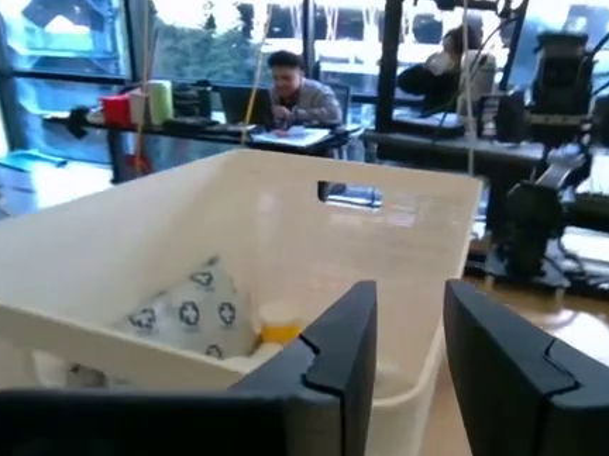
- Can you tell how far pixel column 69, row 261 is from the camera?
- About 14.3 inches.
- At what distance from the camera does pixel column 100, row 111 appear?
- About 96.6 inches.
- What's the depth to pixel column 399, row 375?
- About 19.0 inches.
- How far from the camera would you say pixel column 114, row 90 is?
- About 164.1 inches.
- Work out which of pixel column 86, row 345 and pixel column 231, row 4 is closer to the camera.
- Pixel column 86, row 345.
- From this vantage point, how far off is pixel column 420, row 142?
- About 41.0 inches.
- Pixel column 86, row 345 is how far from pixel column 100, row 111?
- About 99.3 inches.
